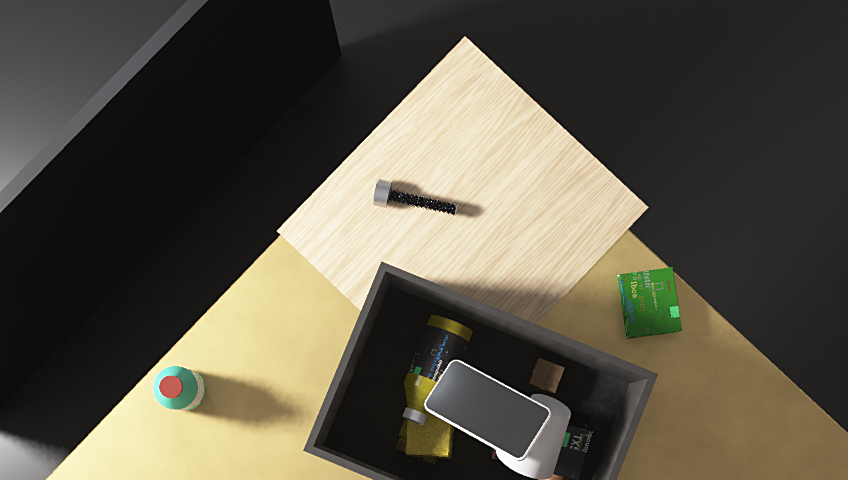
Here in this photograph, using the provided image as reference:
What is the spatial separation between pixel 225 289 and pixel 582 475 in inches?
44.13

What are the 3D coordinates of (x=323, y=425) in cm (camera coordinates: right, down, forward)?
(-12.9, 23.8, 235.1)

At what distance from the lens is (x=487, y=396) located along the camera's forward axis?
2.345m

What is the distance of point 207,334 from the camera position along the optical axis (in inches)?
100.41

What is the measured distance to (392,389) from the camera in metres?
2.537

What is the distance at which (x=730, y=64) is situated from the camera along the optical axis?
3490 millimetres

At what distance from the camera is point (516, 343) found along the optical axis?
254.3cm

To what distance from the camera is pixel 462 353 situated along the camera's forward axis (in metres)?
2.415

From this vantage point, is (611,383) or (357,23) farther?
(357,23)

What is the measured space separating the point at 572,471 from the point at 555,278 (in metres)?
0.288

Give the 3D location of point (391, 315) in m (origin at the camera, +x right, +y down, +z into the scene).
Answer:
(-0.045, 0.105, 2.548)

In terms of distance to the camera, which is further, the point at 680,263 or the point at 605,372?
the point at 680,263

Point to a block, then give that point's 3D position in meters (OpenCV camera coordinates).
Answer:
(546,375), at (0.167, 0.185, 2.501)

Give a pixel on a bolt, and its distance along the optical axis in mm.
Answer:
[389,195], 2541 mm

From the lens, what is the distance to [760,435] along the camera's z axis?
2.532m

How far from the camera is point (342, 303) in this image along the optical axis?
8.380ft

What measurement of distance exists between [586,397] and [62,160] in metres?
0.789

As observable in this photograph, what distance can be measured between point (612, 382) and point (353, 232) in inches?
16.41
